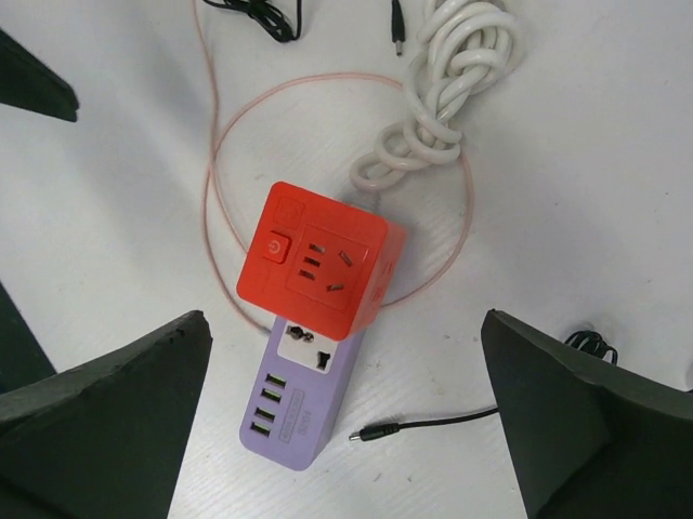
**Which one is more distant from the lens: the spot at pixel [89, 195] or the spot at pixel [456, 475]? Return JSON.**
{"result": "spot at pixel [89, 195]"}

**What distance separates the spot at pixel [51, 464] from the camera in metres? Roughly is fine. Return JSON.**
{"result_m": 0.07}

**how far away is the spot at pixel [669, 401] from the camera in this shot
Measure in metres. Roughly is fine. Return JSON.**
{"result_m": 0.07}

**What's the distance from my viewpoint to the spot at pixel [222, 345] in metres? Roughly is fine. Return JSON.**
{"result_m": 0.33}

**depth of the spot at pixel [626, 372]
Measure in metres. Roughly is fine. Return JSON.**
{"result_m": 0.09}

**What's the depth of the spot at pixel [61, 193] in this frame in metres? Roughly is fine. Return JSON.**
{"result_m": 0.36}

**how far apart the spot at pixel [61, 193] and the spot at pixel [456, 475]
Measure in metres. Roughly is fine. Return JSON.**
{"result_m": 0.35}

